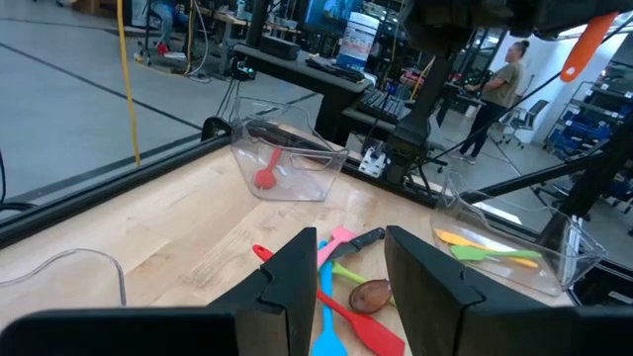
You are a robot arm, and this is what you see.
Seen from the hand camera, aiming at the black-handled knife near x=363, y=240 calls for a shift down.
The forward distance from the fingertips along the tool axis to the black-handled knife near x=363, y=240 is 34.0 cm.
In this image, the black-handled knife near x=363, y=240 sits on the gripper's right.
